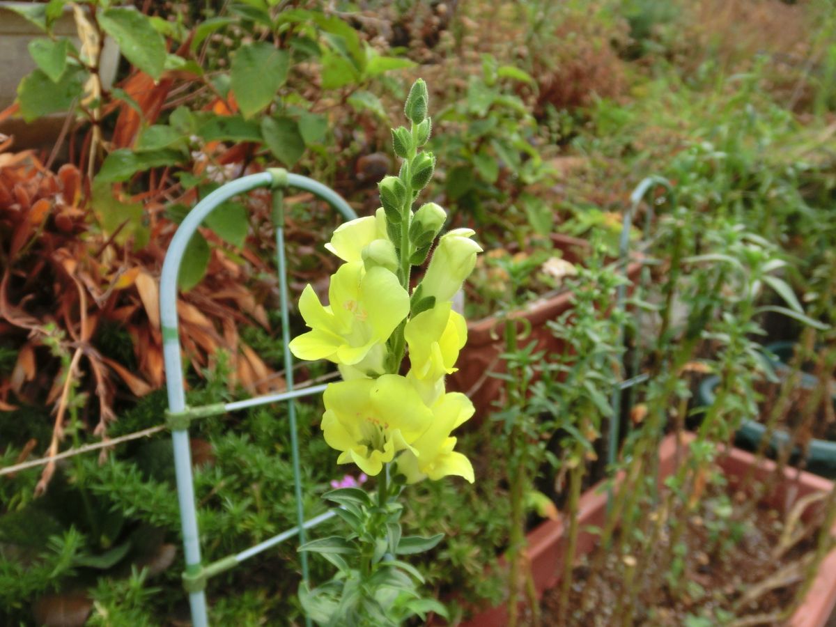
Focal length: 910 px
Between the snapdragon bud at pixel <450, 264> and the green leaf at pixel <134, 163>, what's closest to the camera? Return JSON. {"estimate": "snapdragon bud"}
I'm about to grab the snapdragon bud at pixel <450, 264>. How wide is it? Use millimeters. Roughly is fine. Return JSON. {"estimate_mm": 16}
